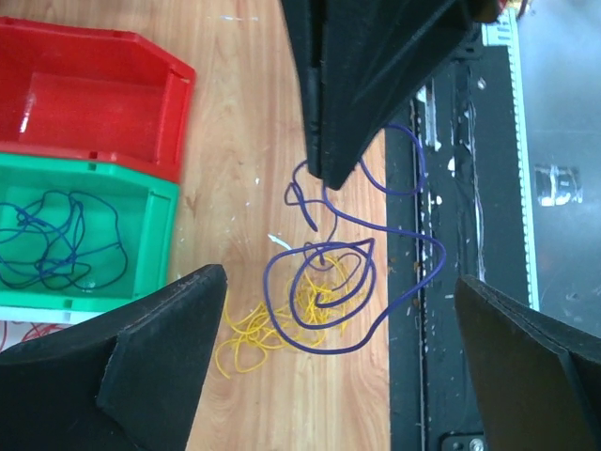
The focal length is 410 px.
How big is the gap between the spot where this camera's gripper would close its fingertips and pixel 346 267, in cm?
27.5

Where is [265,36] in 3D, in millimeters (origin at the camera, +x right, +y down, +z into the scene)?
(-38, -212, 462)

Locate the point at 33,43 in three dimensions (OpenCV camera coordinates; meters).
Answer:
(-0.241, -0.165, 0.391)

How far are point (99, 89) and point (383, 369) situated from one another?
1.355 ft

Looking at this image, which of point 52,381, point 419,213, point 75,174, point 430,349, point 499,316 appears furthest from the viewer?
point 419,213

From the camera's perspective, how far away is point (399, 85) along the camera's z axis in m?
0.15

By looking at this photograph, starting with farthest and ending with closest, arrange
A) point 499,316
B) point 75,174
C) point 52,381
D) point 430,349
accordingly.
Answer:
point 430,349
point 75,174
point 499,316
point 52,381

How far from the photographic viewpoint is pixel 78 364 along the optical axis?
72 millimetres

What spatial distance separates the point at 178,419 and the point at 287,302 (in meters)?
0.30

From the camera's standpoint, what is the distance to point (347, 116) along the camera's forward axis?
0.456 ft

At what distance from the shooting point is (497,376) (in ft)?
0.34

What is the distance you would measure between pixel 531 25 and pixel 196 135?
420mm

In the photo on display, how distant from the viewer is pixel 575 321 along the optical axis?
1.345 feet

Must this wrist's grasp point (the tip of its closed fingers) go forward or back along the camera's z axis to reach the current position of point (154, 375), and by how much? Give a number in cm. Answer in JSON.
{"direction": "back", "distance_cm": 4.9}

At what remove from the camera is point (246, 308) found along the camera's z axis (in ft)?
1.35

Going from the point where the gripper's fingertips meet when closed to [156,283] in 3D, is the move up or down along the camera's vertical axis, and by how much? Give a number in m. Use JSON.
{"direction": "down", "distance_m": 0.032}

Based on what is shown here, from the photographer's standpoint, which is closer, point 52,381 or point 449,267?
point 52,381

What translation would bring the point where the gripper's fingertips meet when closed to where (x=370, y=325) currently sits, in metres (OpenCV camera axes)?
(0.058, 0.083, 0.263)

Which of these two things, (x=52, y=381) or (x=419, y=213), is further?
(x=419, y=213)

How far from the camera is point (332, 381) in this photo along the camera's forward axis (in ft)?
1.32

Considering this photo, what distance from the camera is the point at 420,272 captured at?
42.6 centimetres

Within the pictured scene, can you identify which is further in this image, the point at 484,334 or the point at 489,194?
the point at 489,194

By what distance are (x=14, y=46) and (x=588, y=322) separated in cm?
63.6

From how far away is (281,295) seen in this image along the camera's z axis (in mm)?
415

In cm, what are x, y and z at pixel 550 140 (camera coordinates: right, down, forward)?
(29.2, -9.9, 44.5)

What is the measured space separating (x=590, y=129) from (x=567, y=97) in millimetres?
47

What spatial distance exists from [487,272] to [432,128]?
0.17m
